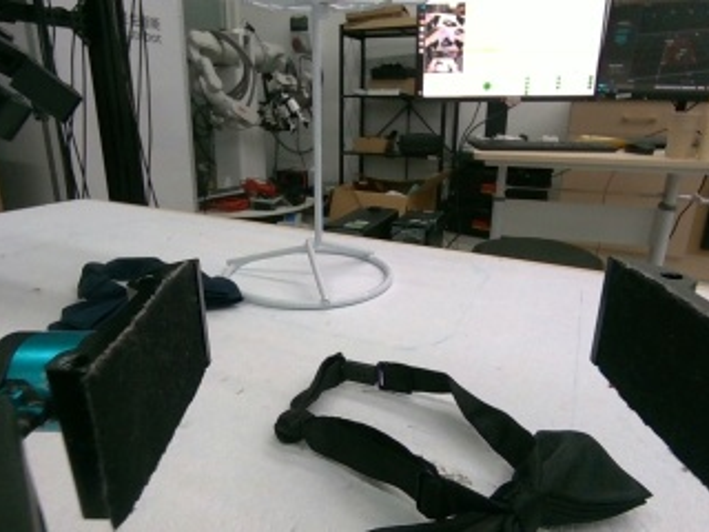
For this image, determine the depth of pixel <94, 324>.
about 27.5 centimetres
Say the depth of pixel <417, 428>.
about 21.1 centimetres
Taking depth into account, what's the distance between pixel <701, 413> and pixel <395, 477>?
about 11.8 centimetres
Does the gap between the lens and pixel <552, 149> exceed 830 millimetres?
yep
